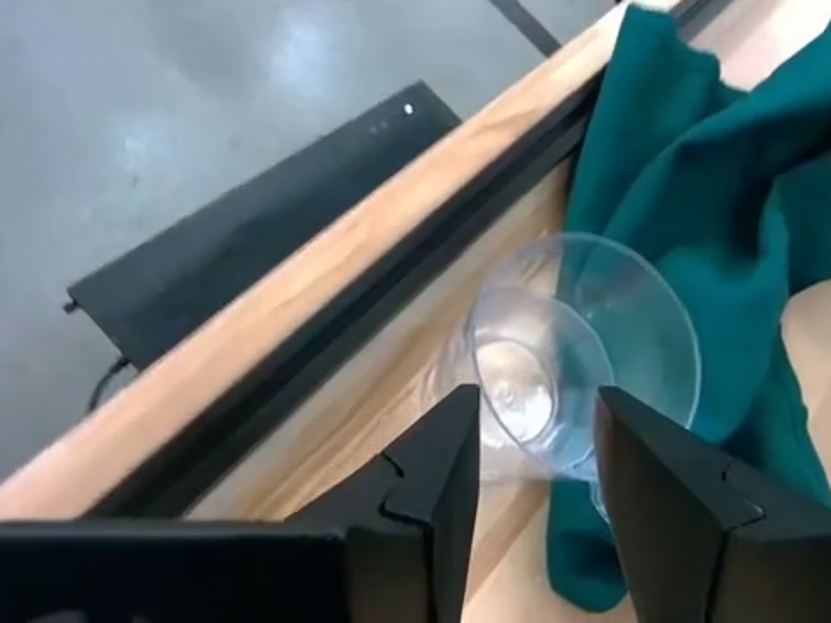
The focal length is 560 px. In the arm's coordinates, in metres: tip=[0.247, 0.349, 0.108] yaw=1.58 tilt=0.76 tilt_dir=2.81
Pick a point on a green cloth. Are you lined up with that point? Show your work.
Green cloth: pixel (786, 184)
Going straight down, the gripper lands at: (432, 469)
Gap right in the picture: about 0.161 m
Gap up in the picture: about 0.133 m
Picture right, in the arm's axes = (cos(yaw), sin(yaw)) = (cos(1.58), sin(1.58)) = (-0.009, 1.000)
Picture up, in the arm's axes = (-sin(yaw), cos(yaw)) = (-1.000, -0.009)
Move = gap right * picture right + gap up * picture up = 0.161 * (-0.009, 1.000) + 0.133 * (-1.000, -0.009) = (-0.134, 0.160) m
Goal = tip + move = (0.247, 0.349) + (-0.134, 0.160) = (0.113, 0.509) m
Distance to move = sqrt((-0.134)^2 + 0.160^2) = 0.209 m
Lined up (within 0.02 m)? 0.209 >= 0.02, so no
